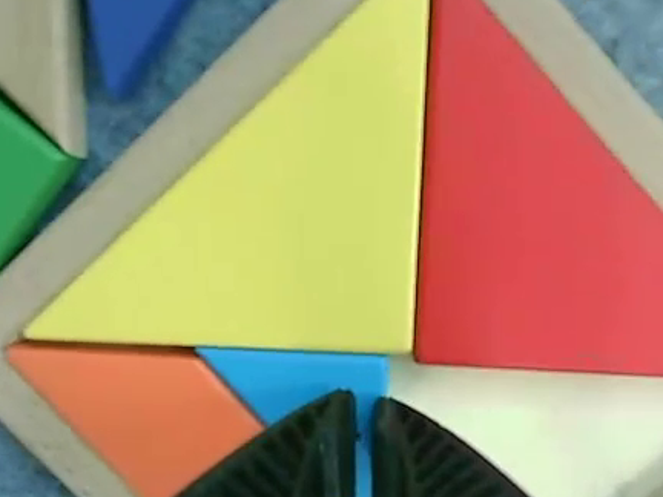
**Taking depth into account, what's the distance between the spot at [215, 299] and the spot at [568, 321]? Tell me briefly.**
I'd say 6.1cm.

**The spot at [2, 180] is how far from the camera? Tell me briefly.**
I'd estimate 12.6cm.

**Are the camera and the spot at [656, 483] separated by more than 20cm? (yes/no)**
no

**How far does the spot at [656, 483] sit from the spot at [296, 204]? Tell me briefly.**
About 8.4cm.

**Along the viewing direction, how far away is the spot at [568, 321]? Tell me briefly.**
It's about 11.6cm away.

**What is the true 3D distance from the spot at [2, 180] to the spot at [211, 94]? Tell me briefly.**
That's roughly 3.9cm.

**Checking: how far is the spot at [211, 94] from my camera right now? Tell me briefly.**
12.0cm, roughly.

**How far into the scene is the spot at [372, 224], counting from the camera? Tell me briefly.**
Looks like 11.7cm.

